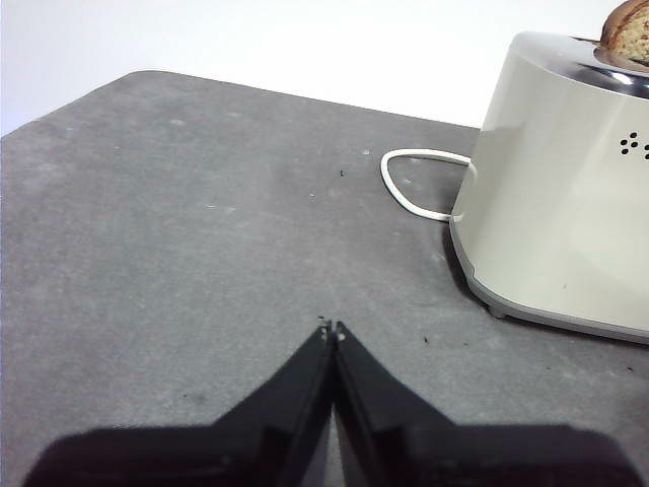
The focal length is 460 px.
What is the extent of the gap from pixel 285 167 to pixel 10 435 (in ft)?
1.182

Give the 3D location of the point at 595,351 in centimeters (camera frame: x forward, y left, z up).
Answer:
(33.3, -18.9, -7.7)

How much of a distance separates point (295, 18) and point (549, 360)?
1.981 ft

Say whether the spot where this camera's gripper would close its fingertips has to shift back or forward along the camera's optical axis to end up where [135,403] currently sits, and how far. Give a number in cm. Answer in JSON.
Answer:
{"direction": "forward", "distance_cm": 11.0}

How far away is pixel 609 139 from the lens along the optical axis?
25.5 cm

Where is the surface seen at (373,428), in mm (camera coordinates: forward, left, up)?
(76, -7, -30)

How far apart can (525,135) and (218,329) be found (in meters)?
0.230

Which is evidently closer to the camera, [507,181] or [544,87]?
[544,87]

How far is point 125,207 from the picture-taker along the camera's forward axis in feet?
1.299

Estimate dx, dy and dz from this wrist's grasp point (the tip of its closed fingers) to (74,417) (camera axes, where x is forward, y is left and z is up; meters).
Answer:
(0.098, 0.128, -0.060)

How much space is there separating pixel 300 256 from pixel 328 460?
0.177 m

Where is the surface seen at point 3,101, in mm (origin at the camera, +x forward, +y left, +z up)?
(759, 541, 234)

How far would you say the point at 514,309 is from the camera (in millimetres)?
328

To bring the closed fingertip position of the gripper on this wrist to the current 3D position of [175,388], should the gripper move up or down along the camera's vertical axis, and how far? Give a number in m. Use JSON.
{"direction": "down", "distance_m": 0.052}

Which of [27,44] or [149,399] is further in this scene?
[27,44]

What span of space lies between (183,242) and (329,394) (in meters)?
0.280

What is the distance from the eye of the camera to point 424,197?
0.506m

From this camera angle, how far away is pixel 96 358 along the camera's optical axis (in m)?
0.262

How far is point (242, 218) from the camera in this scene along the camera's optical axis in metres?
0.411

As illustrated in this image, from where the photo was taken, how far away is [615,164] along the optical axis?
0.261 metres

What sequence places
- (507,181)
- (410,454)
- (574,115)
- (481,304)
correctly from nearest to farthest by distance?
(410,454) < (574,115) < (507,181) < (481,304)

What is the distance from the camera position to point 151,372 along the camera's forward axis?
0.260 meters

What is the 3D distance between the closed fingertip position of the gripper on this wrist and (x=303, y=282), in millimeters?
217

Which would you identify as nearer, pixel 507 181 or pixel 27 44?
pixel 507 181

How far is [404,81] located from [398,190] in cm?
31.7

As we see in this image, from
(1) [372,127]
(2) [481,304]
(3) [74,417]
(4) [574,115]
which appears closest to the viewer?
(3) [74,417]

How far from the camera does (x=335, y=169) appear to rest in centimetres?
53.2
